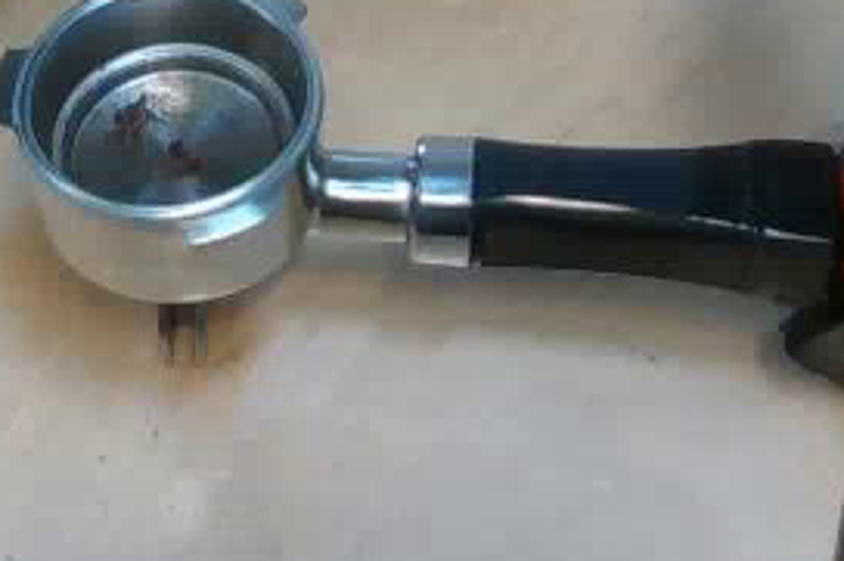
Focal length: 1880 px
If you stood in front of the camera, facing it, which way, left or right, would you turn your head to look straight at the glossy black handle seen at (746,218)? Format: JSON -> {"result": "left"}
Is the glossy black handle closer to the image's left edge than to its right edge? Format: JSON -> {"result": "no"}
